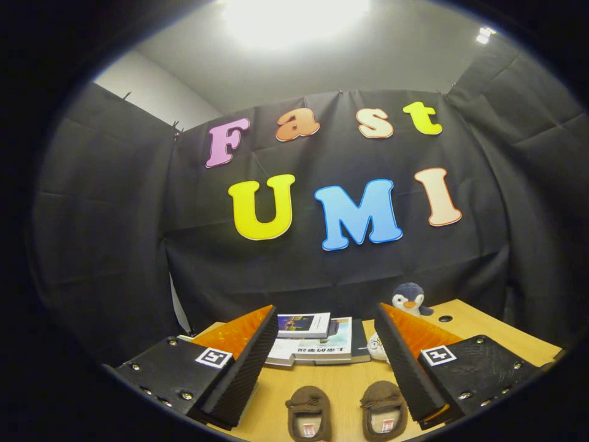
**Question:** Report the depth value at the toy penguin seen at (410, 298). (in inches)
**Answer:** 19in.

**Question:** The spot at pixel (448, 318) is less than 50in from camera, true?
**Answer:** Yes.

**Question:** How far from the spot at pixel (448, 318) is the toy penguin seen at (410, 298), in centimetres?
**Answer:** 25cm.

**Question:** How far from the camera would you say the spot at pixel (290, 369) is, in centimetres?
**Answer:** 44cm.

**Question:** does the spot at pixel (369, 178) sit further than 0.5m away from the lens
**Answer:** Yes.

